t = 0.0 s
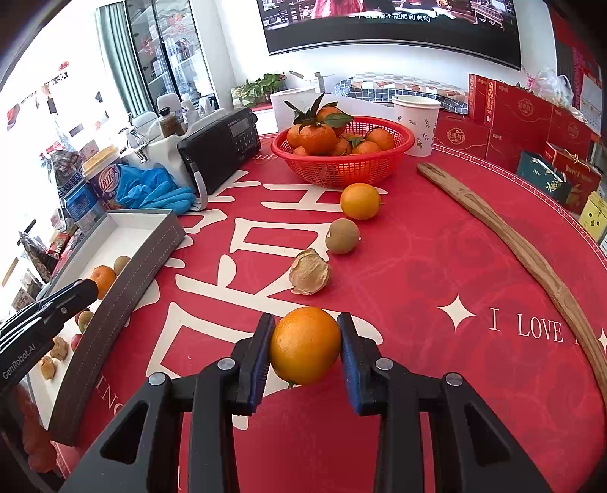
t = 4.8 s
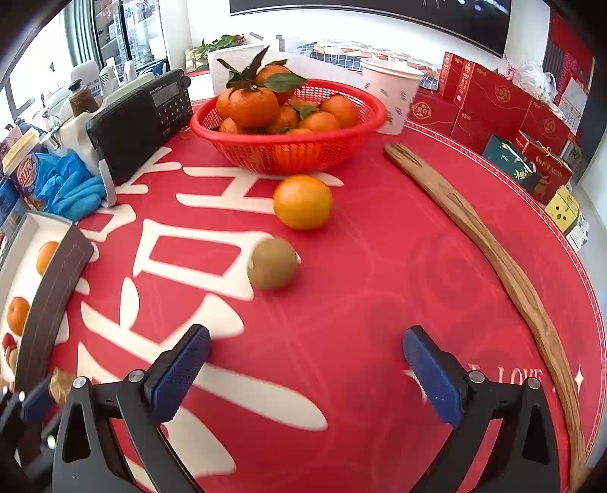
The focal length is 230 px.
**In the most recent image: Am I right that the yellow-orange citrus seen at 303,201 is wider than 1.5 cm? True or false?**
True

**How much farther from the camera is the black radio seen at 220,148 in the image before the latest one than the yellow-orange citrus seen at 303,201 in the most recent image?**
16.2 cm

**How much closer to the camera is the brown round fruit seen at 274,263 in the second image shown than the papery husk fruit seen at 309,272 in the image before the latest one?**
3.8 cm

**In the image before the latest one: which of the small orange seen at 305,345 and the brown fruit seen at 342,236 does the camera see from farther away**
The brown fruit

